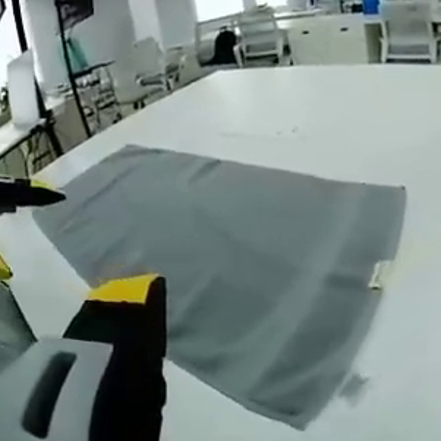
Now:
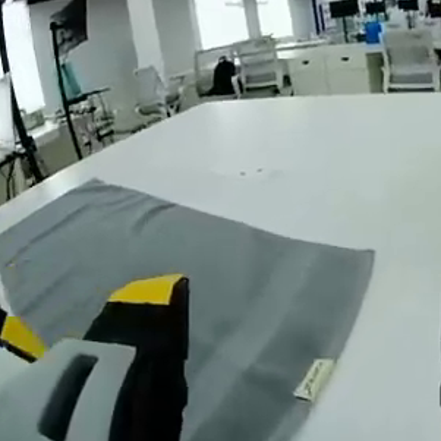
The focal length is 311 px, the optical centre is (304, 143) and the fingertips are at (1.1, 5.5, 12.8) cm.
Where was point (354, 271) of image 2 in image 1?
[393, 201]
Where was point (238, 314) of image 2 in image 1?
[309, 238]
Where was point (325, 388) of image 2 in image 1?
[390, 279]
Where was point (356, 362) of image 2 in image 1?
[407, 261]
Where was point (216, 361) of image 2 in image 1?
[300, 274]
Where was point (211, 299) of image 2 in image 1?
[283, 230]
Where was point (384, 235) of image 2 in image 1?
[409, 175]
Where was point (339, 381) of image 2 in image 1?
[399, 275]
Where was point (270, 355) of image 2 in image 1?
[342, 263]
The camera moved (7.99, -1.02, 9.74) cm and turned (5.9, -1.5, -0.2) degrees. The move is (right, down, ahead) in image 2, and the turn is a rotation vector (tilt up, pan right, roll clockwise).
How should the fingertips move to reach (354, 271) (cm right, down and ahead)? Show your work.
Match in image 1: (393, 201)
Lens distortion: significant, but it mostly cancels in the depth
Without the rotation = (393, 201) rotated by (-5.9, 1.5, 0.2) degrees = (404, 236)
Parallax in x = 404 - 354 = 50 px
Pixels from centre = 404 - 304 = 100 px
Depth = (focal length * move right - pixels from centre * move ahead) / parallax = (311 * 7.99 - 100 * 9.74) / 50 = (2484.89 - 974) / 50 = 1510.89 / 50 = 30.2 cm
Right of the camera ≈ 5.2 cm
Down from the camera ≈ 13.4 cm
Offset = (right, down, depth) - fingertips = (5.2, 13.4, 30.2) - (1.1, 5.5, 12.8) = (4.1, 7.9, 17.4) cm
Between the fingers? no
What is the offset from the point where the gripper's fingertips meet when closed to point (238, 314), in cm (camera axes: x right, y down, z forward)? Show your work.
Match in image 1: (309, 238)
Lens distortion: too large to triangulate
Depth ≈ 26.2 cm
Right of the camera ≈ -6.5 cm
Down from the camera ≈ 16.5 cm
Offset = (right, down, depth) - fingertips = (-6.5, 16.5, 26.2) - (1.1, 5.5, 12.8) = (-7.6, 11.0, 13.4) cm
Between the fingers? no
